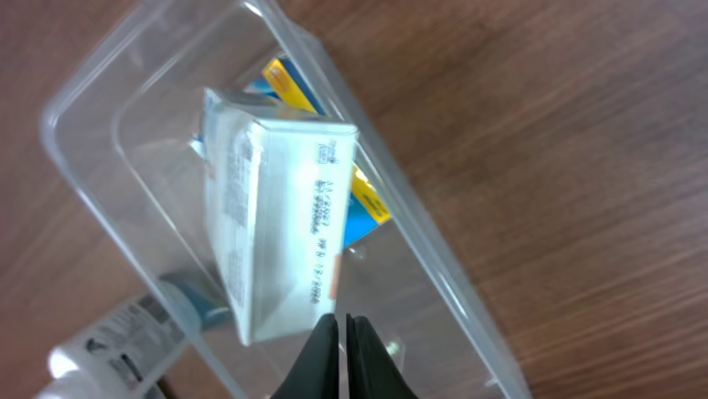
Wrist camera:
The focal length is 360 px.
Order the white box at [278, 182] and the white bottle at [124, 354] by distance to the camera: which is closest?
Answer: The white box.
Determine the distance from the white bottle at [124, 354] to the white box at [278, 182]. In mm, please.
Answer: 213 millimetres.
